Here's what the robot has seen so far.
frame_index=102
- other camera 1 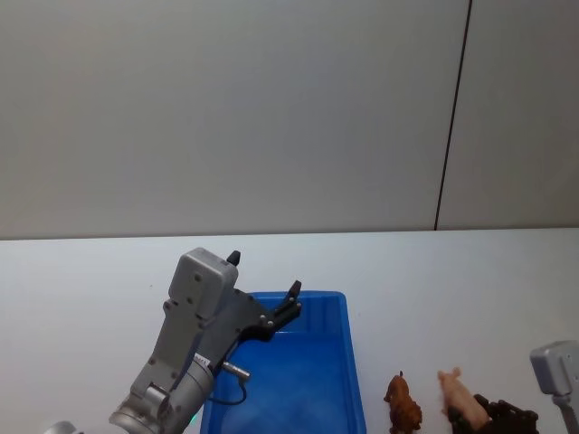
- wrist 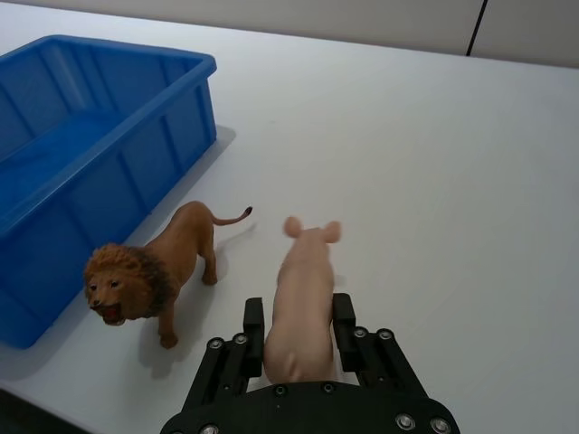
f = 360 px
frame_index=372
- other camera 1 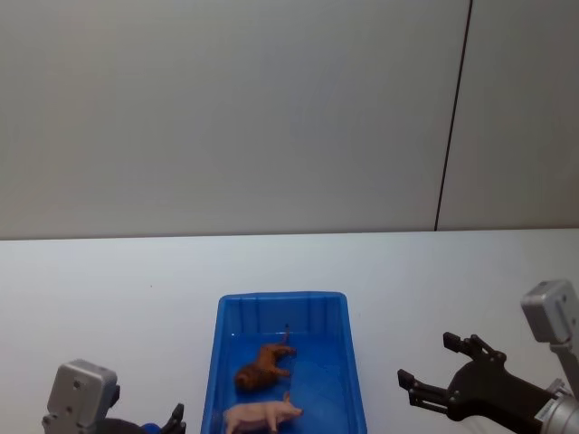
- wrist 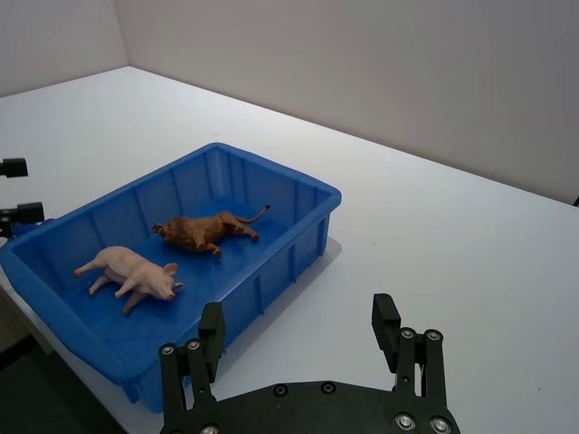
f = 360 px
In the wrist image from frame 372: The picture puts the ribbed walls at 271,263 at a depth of 28.2 cm.
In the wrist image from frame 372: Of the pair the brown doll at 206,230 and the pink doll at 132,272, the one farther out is the brown doll.
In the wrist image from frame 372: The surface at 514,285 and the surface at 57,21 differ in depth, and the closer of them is the surface at 514,285.
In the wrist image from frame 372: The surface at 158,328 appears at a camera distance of 30.4 cm.
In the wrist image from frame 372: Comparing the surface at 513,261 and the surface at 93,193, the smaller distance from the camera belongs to the surface at 513,261.
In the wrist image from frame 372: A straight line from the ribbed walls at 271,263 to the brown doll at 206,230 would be 11.2 cm long.
